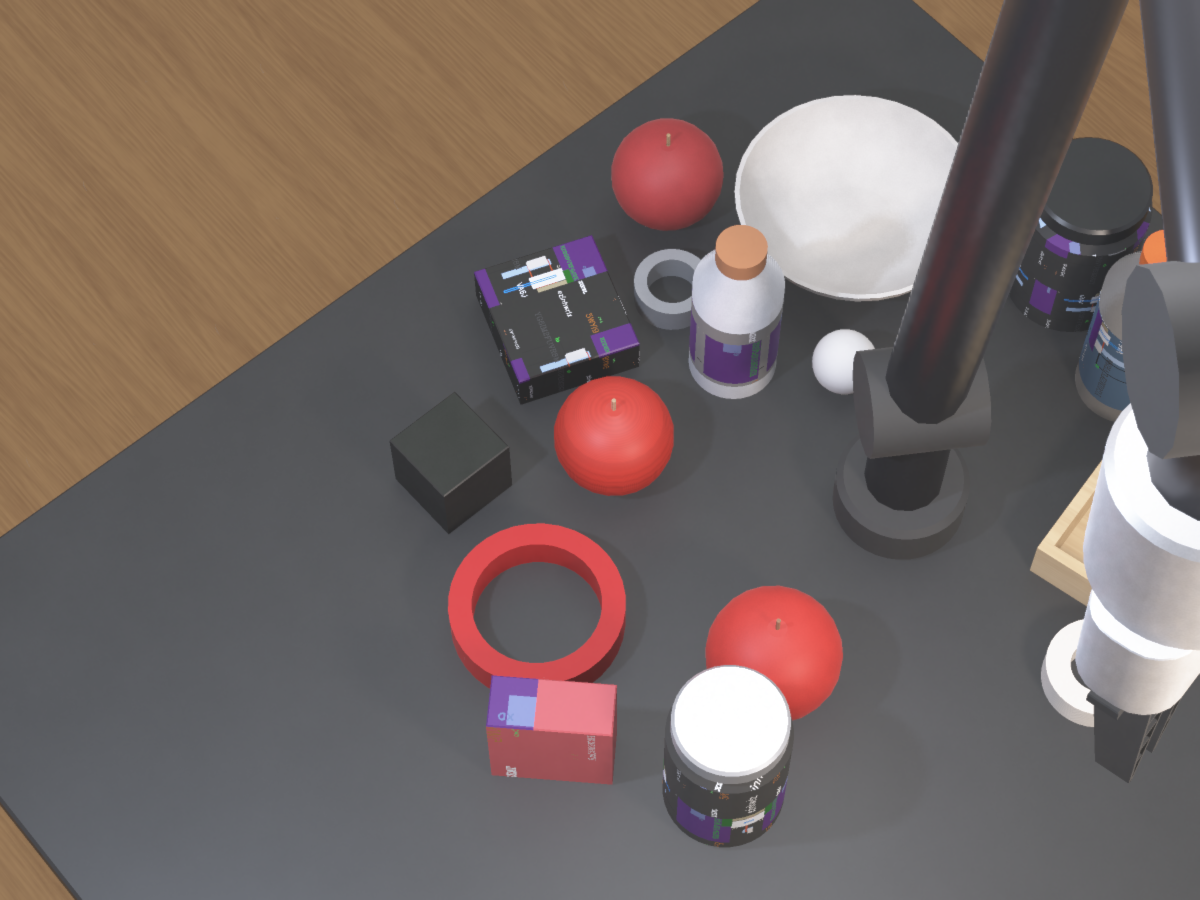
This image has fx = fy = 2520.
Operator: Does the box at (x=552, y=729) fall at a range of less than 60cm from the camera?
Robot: no
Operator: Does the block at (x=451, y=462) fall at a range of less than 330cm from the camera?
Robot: yes
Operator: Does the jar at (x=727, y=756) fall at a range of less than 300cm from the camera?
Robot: yes
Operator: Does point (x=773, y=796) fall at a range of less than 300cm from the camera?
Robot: yes
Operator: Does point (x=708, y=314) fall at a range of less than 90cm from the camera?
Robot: no
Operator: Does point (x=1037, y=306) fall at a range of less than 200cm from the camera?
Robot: yes
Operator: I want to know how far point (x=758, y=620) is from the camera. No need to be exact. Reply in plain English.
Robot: In this image, the depth of point (x=758, y=620) is roughly 140cm.
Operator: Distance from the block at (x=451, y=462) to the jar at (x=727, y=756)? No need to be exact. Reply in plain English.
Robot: Measured point to point, the jar at (x=727, y=756) and the block at (x=451, y=462) are 27cm apart.
